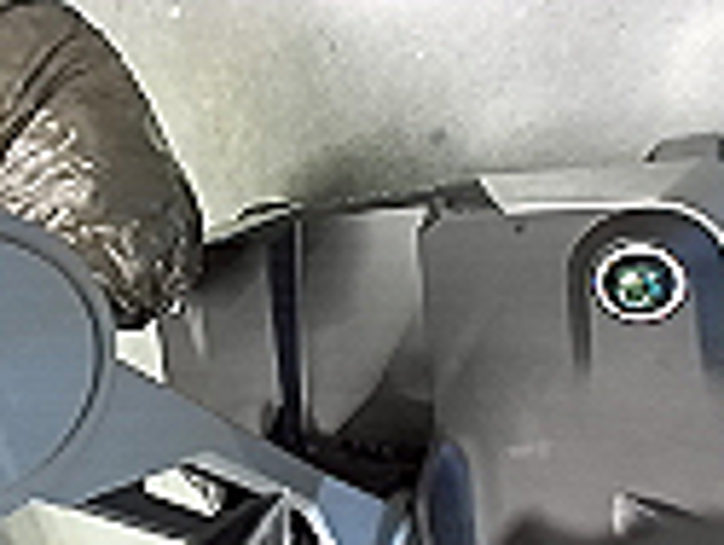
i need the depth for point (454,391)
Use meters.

The camera sees point (454,391) at a depth of 0.441 metres.

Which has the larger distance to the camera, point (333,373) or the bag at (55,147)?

In this photo, of point (333,373) and the bag at (55,147), the more distant one is point (333,373).

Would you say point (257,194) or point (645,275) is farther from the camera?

Between point (257,194) and point (645,275), the object deeper in the scene is point (257,194).

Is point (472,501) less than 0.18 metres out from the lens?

No

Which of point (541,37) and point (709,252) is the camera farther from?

Given point (541,37) and point (709,252), the farther one from the lens is point (541,37).

